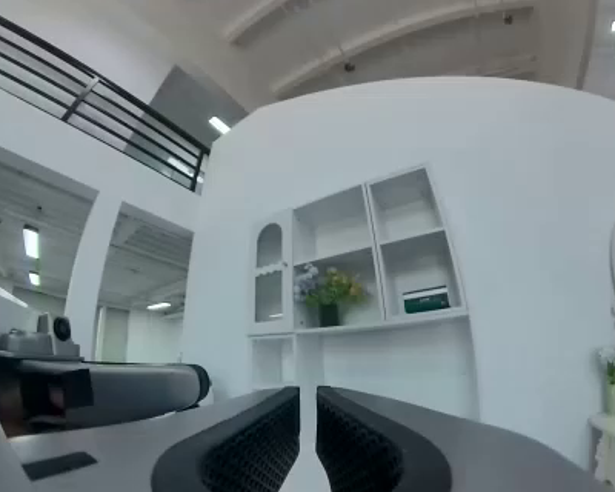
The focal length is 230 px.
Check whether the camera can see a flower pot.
yep
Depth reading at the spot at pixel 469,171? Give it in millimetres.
1009
